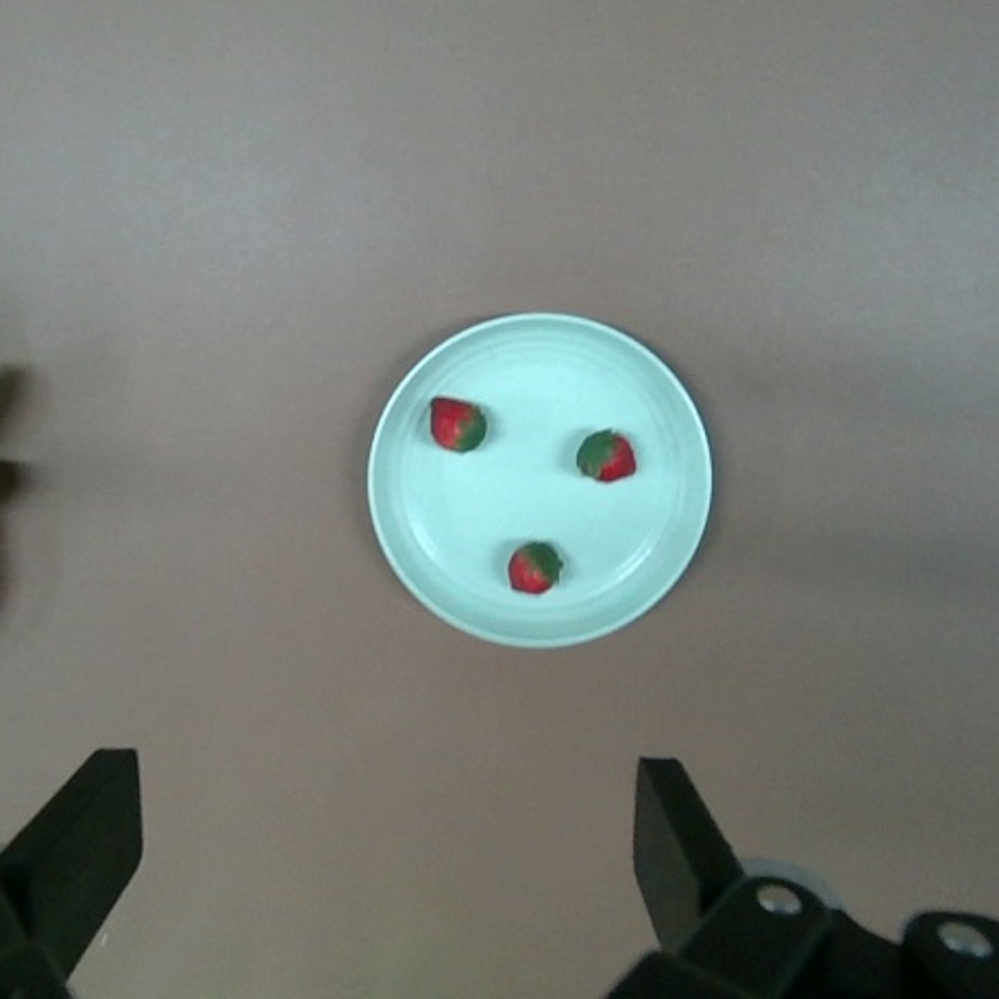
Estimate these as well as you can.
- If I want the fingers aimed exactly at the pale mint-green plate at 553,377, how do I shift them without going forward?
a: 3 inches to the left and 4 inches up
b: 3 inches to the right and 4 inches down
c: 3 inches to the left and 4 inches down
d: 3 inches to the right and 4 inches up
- d
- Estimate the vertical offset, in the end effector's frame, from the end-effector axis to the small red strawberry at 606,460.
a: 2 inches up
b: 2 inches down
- a
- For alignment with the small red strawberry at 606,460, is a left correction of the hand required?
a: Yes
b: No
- b
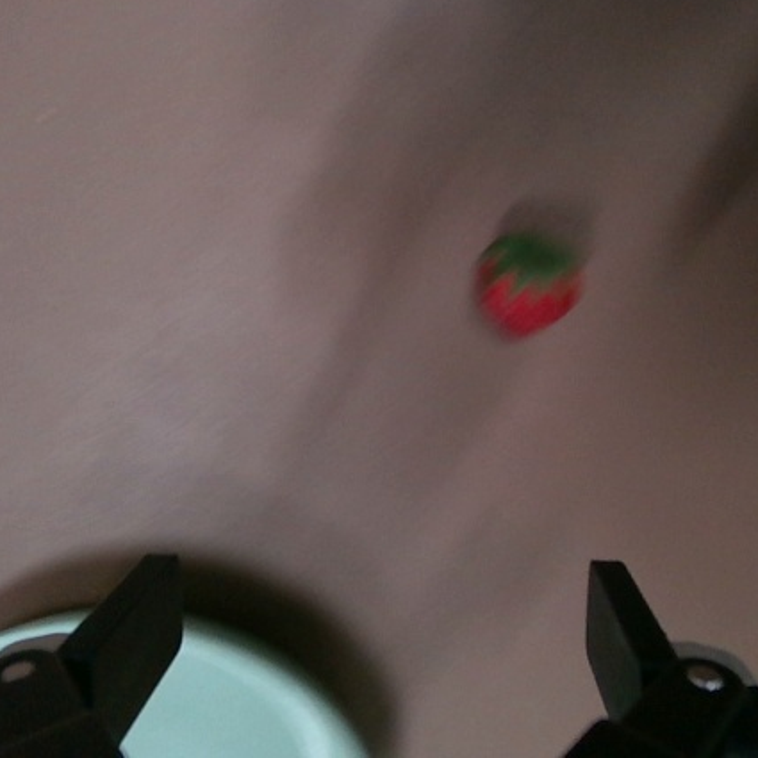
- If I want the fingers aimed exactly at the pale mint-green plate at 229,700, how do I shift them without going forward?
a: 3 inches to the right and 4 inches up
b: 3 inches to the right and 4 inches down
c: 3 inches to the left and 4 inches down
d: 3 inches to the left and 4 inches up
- c
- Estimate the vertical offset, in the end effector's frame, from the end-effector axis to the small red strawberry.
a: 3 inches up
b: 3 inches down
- a
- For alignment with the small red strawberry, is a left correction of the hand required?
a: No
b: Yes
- a
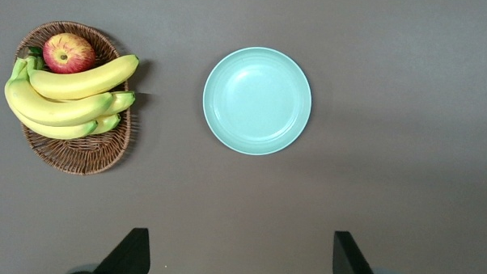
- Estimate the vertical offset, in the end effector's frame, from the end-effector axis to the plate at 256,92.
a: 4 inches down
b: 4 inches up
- b
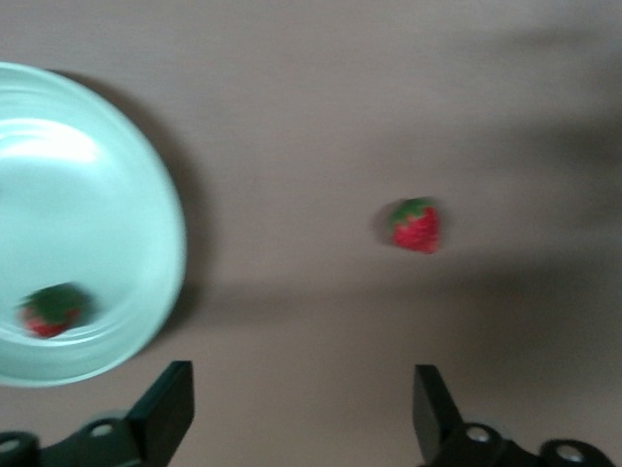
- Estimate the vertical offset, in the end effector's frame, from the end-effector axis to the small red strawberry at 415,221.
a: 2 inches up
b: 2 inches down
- a
